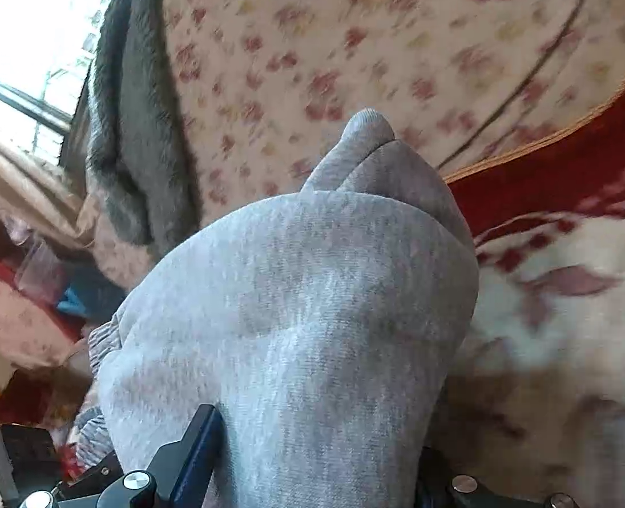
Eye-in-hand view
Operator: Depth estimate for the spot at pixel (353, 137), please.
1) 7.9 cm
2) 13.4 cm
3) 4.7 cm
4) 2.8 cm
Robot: 2
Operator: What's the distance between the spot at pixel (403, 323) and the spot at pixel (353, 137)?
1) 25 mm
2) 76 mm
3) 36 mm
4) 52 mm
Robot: 2
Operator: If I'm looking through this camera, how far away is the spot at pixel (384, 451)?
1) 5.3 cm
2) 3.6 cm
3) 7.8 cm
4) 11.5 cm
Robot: 3
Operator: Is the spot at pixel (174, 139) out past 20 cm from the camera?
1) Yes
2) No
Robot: 1
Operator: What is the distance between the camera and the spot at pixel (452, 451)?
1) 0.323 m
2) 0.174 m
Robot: 2
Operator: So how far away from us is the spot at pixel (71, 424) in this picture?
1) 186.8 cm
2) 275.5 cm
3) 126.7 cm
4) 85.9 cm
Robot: 3
